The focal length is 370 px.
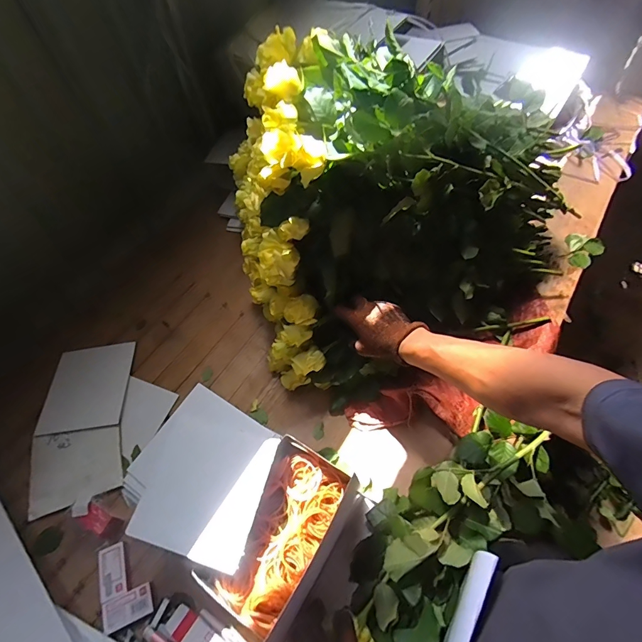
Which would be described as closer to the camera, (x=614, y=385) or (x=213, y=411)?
(x=614, y=385)

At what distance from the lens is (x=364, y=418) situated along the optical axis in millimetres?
639

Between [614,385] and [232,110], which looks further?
[232,110]

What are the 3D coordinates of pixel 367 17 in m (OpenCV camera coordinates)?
(0.111, -0.732, 0.900)

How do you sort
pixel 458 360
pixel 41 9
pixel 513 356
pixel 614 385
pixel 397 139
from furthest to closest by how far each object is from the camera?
pixel 41 9 > pixel 397 139 > pixel 458 360 > pixel 513 356 > pixel 614 385

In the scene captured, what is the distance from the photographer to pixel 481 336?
27.54 inches

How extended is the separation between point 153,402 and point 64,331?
12.22 inches

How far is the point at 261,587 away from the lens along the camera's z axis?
0.464 m

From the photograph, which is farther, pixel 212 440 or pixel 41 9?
pixel 41 9

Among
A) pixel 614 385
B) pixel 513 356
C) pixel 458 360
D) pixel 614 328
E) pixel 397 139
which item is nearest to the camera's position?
pixel 614 385

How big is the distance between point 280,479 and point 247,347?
0.917 feet

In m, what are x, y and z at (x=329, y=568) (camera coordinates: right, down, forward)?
(0.011, 0.336, 0.505)

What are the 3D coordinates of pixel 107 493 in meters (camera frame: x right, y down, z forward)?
(-0.339, 0.274, 0.593)

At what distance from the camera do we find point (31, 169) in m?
0.699

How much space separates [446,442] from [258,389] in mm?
338

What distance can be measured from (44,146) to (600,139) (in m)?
1.274

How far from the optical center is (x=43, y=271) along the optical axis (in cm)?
76.2

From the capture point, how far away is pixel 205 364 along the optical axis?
0.730 meters

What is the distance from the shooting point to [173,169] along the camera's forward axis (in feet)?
3.071

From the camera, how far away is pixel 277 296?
60.5 cm

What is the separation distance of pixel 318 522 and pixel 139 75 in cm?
94.9

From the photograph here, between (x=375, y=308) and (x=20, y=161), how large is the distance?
0.697 m

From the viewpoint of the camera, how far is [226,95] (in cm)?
91.2
